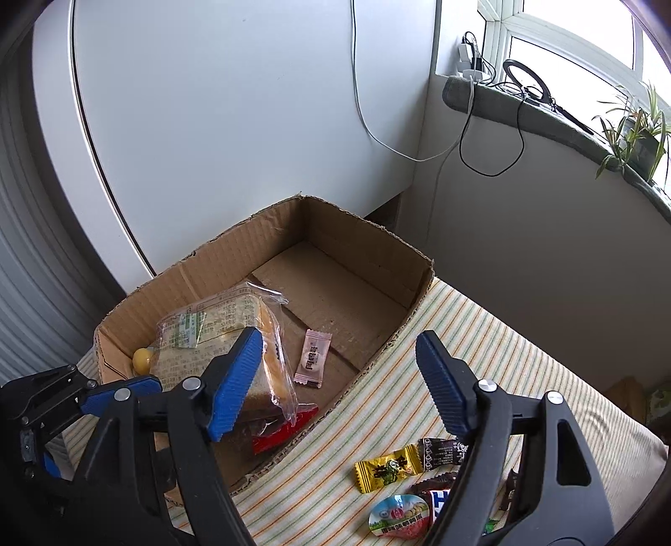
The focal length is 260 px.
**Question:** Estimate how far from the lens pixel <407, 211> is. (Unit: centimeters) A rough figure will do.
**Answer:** Roughly 70 centimeters.

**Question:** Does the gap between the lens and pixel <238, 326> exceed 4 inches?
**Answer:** yes

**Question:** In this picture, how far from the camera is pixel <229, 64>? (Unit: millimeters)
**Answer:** That's 181 millimeters.

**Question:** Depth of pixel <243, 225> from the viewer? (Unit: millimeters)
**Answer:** Pixel <243, 225> sits about 234 millimeters away.

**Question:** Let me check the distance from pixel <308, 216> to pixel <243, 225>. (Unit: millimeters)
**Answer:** 76 millimeters or so.

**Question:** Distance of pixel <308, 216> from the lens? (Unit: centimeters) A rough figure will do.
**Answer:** About 28 centimeters.

